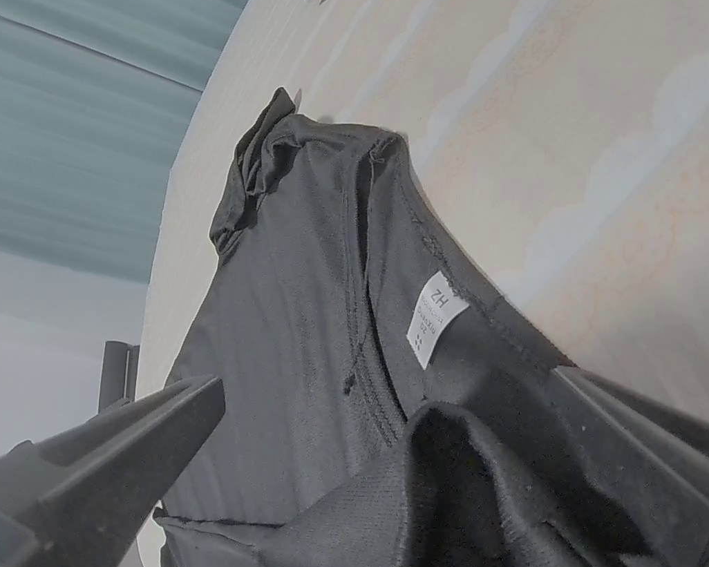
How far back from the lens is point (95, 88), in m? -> 1.274 metres.
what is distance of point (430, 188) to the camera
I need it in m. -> 0.146 metres.
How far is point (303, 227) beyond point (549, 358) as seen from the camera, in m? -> 0.130 metres.
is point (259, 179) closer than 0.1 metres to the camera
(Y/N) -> N.
